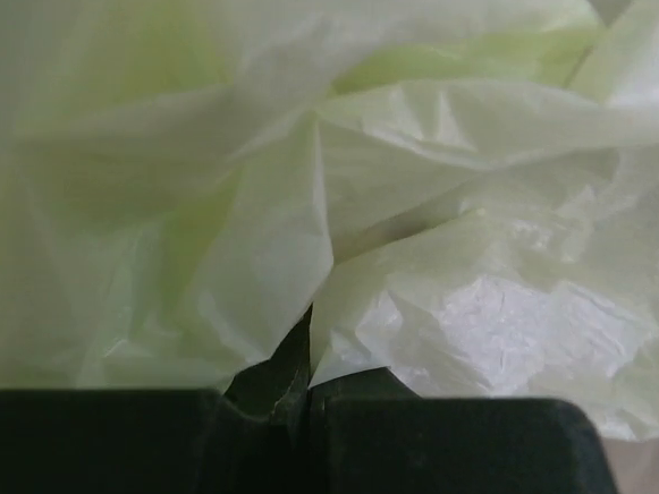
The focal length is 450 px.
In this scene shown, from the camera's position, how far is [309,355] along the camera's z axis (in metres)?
0.096

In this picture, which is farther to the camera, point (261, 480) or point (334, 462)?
point (261, 480)

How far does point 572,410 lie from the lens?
0.106 feet

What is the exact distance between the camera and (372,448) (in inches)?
1.20

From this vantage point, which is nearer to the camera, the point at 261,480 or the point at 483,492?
the point at 483,492

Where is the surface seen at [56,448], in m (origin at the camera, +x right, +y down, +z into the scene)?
(-0.019, 0.014, 0.031)

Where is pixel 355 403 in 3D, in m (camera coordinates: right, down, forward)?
(0.002, 0.012, 0.033)

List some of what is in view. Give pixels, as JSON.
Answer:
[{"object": "thin green film", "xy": [456, 303]}]

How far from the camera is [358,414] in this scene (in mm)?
32

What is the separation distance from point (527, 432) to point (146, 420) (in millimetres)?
28

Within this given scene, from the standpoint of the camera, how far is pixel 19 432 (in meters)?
0.032

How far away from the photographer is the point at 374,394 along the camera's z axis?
2.92 inches

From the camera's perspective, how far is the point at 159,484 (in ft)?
0.097

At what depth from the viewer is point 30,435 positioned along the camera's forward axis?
0.105ft
